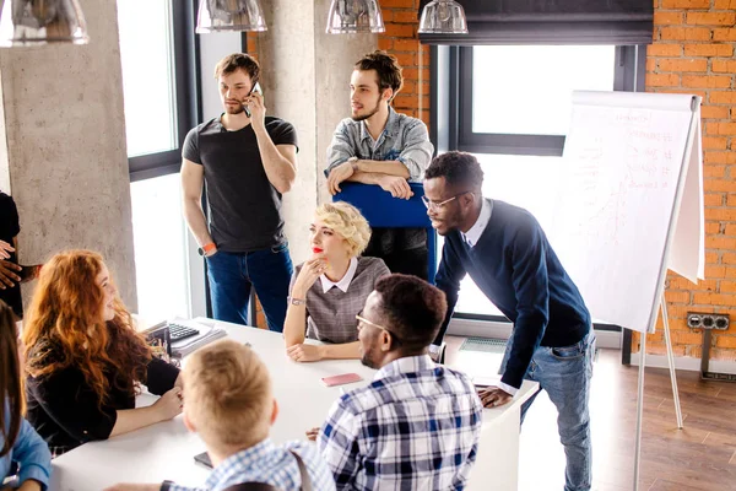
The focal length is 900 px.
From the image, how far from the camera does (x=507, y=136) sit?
5.83 meters

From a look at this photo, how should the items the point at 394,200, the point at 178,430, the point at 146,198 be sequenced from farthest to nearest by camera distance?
the point at 146,198 → the point at 394,200 → the point at 178,430

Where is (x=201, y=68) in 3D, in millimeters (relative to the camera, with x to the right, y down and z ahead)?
(-952, -1015, 5172)

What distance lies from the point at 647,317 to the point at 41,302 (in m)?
2.50

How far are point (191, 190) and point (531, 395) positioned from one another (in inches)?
76.5

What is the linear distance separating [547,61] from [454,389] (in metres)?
3.90

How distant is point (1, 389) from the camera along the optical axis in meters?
2.17

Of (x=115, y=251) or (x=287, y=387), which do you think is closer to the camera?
(x=287, y=387)

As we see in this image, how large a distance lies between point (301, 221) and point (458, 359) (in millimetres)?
1295

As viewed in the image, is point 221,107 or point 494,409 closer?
point 494,409

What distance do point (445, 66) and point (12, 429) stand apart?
4.10 meters

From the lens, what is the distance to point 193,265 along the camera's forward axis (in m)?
5.32

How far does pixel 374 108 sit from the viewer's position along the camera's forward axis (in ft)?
13.6

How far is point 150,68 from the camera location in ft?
16.0

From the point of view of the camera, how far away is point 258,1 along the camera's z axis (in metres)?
3.38

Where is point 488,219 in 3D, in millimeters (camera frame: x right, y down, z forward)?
(417, -91, 3121)

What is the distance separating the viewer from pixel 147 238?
4953 millimetres

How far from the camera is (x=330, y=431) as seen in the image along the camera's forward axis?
2.13 meters

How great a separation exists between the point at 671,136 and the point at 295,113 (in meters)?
2.19

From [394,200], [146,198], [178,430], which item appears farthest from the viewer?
[146,198]

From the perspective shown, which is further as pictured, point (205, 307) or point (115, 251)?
point (205, 307)

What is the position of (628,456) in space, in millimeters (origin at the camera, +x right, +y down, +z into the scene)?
(1236, 998, 4285)

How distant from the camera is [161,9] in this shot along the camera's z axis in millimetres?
4934
